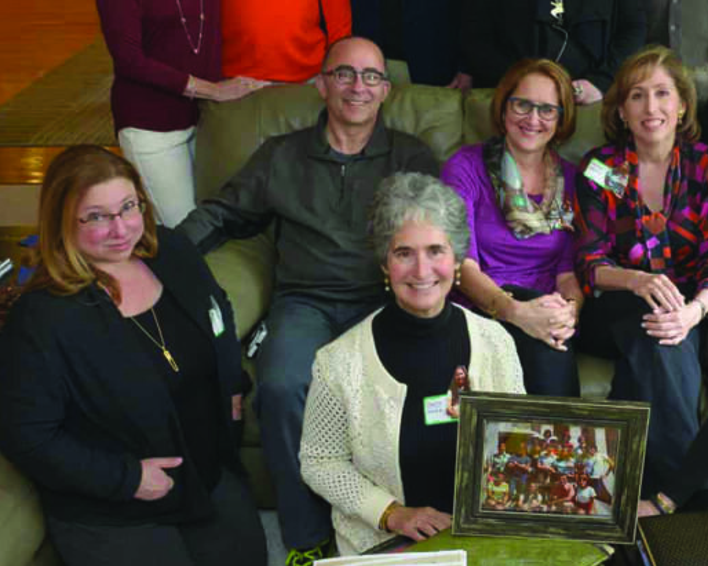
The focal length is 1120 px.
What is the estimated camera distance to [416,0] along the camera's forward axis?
3334 mm

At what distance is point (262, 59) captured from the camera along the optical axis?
11.0ft

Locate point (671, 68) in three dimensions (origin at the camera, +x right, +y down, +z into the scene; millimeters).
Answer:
(750, -507, 2577)

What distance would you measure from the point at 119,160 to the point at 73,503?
2.33 feet

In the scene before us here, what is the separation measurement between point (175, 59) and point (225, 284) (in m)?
0.74

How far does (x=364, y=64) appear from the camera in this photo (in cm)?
273

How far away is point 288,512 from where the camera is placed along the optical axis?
2.58 meters

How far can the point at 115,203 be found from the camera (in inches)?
90.9

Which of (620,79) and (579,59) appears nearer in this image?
(620,79)

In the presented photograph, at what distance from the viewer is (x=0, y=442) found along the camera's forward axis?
7.68 feet

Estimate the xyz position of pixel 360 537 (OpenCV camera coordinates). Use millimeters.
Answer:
(15, 515, 2333)

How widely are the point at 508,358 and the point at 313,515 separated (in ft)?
2.01

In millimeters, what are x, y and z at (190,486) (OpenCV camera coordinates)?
(-339, 424, 2428)

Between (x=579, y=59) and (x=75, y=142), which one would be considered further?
(x=75, y=142)

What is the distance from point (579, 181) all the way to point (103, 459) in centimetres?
126

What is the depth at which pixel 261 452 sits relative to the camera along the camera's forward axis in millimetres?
2768

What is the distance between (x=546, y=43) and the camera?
3.12m

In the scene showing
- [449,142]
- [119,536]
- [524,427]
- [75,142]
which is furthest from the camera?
[75,142]

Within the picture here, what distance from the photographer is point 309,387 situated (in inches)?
99.6

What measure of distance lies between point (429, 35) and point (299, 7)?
40 cm

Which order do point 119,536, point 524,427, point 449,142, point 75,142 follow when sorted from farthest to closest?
point 75,142, point 449,142, point 119,536, point 524,427

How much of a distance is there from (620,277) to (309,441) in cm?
82

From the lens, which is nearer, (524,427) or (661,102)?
(524,427)
